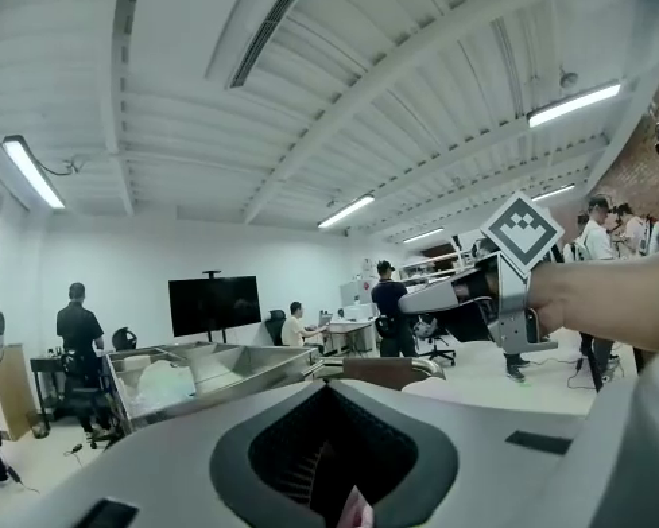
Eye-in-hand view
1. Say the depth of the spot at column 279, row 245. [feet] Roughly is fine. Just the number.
13
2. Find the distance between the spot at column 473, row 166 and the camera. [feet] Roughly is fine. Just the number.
9
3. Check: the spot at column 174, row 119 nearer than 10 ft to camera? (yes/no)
Yes
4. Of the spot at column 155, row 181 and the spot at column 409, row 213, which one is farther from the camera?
spot at column 409, row 213
